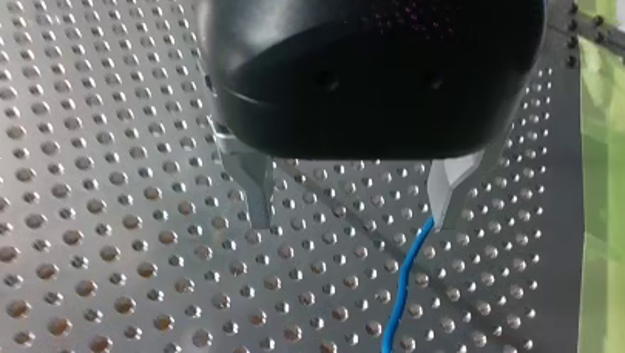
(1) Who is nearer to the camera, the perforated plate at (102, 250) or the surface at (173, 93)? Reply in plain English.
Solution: The nearer one is the perforated plate at (102, 250).
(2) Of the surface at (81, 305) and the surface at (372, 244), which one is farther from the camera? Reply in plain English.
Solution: I'd go with the surface at (372, 244).
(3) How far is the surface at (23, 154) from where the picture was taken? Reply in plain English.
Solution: It's 256 millimetres away.
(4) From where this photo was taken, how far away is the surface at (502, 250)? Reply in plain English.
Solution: About 300 millimetres from the camera.
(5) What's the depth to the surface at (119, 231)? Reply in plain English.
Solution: It's roughly 243 millimetres from the lens.
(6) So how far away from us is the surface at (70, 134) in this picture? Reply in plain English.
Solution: It's about 266 millimetres away.
